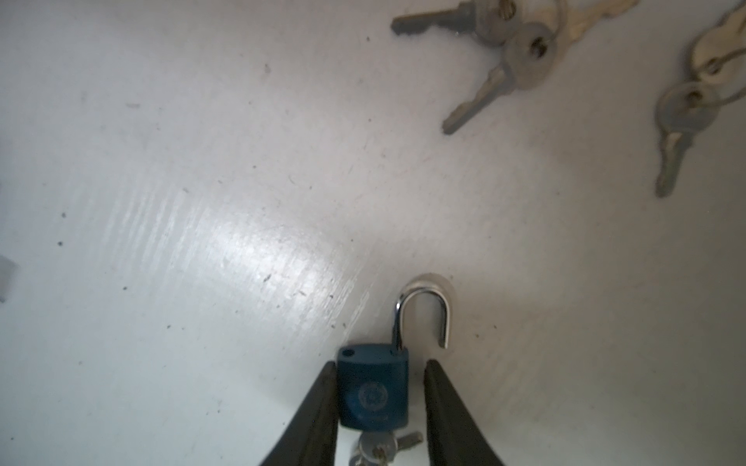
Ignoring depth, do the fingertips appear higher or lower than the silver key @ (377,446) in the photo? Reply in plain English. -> The fingertips are higher in the photo.
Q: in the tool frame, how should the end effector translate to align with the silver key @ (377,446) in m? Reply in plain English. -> For the TCP to aim directly at the silver key @ (377,446), the required in-plane correction is 0.001 meters to the left and 0.027 meters down.
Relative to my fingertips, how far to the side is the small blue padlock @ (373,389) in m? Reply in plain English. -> To line the gripper up with the small blue padlock @ (373,389), it needs to move 0.002 meters to the left.
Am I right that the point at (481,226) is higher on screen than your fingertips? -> Yes.
